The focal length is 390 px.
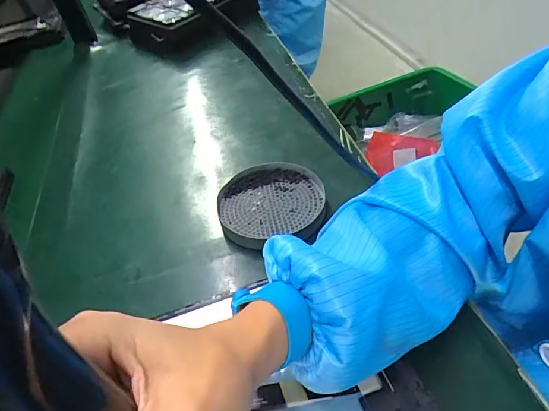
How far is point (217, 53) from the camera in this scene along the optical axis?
0.670 metres

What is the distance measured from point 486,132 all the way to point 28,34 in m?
0.923

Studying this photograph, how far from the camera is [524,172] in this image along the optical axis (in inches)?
10.09

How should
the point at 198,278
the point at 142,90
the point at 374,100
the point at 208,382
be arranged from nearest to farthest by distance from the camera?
the point at 208,382 → the point at 198,278 → the point at 142,90 → the point at 374,100

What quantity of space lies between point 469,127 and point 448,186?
4.5 centimetres

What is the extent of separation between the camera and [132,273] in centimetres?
37.8

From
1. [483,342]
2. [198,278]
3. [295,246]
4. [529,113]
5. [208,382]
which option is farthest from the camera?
[198,278]

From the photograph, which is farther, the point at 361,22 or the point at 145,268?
the point at 361,22

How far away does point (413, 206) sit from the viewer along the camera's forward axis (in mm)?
278

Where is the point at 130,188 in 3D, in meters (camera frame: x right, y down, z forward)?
(-0.170, -0.020, 0.461)

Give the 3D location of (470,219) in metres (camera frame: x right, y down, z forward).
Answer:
(0.145, 0.010, 0.290)

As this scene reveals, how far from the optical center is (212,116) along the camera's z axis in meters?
0.541

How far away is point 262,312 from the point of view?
0.678 feet

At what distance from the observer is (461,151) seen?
27.9 centimetres

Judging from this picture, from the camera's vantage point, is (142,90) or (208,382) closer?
(208,382)

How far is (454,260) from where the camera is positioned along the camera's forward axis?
284mm

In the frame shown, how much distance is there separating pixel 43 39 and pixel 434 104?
0.834 metres

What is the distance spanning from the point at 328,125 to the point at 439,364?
320 millimetres

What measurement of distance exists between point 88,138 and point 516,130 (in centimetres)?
49.2

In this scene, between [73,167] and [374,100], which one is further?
[374,100]

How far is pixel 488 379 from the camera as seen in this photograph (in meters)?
0.268

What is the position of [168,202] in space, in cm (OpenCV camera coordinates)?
(-12.1, -0.4, 44.7)

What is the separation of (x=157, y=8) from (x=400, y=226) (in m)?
0.625
